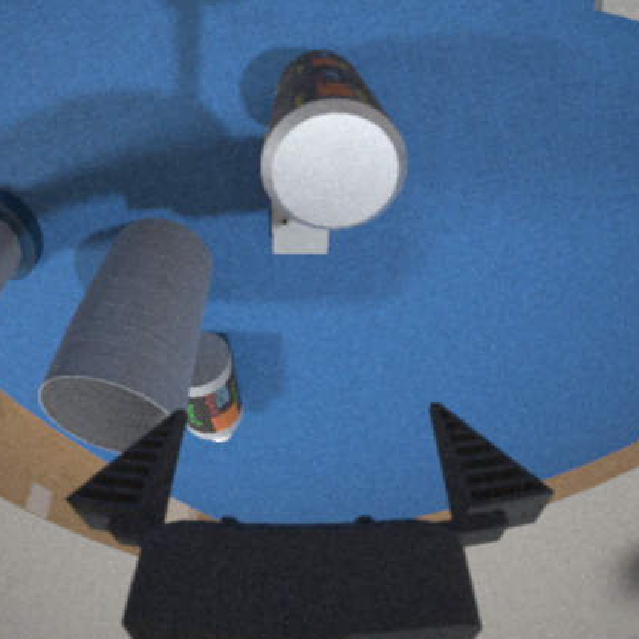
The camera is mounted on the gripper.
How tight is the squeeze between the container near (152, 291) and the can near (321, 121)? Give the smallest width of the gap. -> 119 millimetres.
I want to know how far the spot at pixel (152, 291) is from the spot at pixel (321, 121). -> 166 millimetres.
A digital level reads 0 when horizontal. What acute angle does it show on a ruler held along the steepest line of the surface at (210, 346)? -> 90 degrees.
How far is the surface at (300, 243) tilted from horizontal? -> 0 degrees.
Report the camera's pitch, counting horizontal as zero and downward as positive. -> 44 degrees.
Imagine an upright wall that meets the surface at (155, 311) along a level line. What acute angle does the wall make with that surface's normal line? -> 89 degrees.
